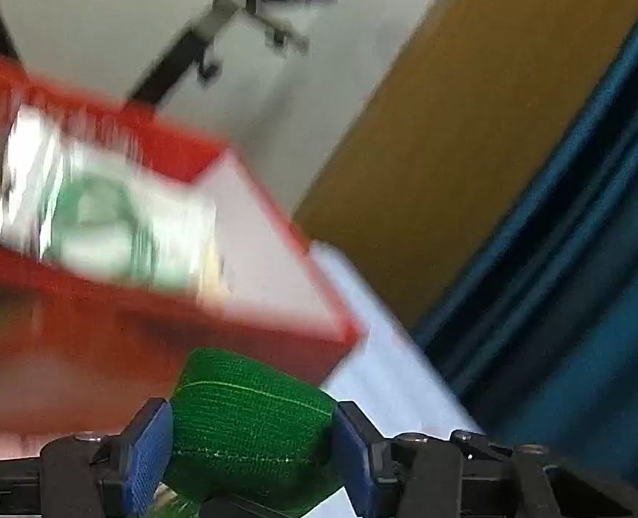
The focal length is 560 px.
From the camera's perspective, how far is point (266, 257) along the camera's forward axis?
0.350 metres

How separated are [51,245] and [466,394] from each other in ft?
2.421

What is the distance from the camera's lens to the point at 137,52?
1.141m

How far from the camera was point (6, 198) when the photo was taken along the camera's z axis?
265 mm

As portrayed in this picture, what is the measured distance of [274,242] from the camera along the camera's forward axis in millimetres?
351

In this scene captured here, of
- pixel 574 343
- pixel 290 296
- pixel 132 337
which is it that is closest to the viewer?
pixel 132 337

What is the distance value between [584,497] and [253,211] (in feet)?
1.037

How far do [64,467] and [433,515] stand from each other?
59 millimetres

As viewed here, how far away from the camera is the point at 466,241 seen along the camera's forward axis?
87.0cm

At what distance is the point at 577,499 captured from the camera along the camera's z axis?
8.0cm

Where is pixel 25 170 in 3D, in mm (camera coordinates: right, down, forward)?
(-160, -50, 276)

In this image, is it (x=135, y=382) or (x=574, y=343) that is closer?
(x=135, y=382)

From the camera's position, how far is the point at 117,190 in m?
0.323

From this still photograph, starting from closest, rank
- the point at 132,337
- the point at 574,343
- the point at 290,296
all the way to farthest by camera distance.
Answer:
1. the point at 132,337
2. the point at 290,296
3. the point at 574,343

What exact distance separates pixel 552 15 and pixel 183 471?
31.88 inches

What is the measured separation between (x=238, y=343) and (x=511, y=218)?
2.278ft

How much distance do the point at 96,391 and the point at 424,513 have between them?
188mm

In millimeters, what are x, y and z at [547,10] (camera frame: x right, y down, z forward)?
(340, -360, 713)

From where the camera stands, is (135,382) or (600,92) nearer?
(135,382)

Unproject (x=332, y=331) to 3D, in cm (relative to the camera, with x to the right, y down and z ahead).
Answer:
(0.7, 3.6, 27.8)

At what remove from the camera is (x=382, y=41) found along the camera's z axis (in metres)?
0.870

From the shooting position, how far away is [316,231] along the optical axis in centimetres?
82.8

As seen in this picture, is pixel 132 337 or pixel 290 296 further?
pixel 290 296
